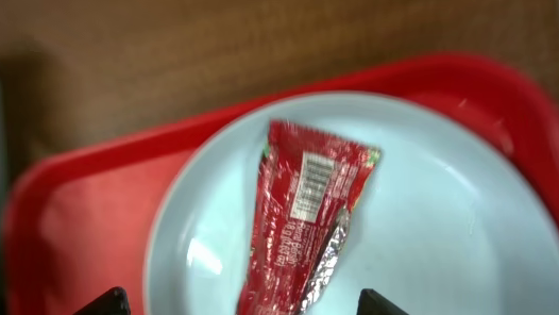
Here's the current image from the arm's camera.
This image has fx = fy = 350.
- The red tray at (88, 195) stays where it is. Does the plate at (454, 248) need to be moved left or right to reach it?
- Left
- Which vertical direction in the image is the plate at (454, 248) from the red tray at (88, 195)? Answer up or down.
- Down
